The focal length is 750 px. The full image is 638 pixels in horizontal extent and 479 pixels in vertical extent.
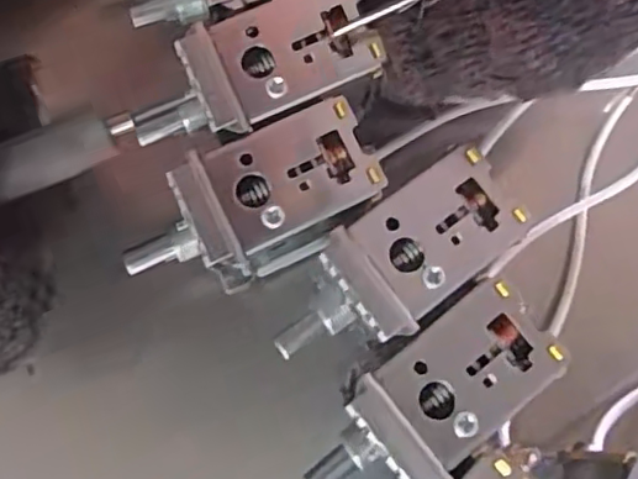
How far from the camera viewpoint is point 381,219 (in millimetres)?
146

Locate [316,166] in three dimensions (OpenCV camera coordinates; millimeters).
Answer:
(0, -15, 148)

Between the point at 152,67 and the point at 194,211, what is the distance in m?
0.141

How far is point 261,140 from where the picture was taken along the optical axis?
14.7 cm

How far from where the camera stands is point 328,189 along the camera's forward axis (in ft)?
0.482

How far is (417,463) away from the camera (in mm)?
138

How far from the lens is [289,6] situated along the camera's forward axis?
5.85 inches

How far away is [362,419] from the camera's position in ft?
0.458

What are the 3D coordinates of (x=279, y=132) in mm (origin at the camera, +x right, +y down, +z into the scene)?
(-8, -21, 147)

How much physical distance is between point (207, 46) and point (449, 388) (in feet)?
0.263

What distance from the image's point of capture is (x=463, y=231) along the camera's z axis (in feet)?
0.480

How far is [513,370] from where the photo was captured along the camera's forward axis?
14.3 cm

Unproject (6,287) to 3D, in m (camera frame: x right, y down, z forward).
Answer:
(-0.054, 0.008, 0.134)

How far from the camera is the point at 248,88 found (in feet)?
0.482
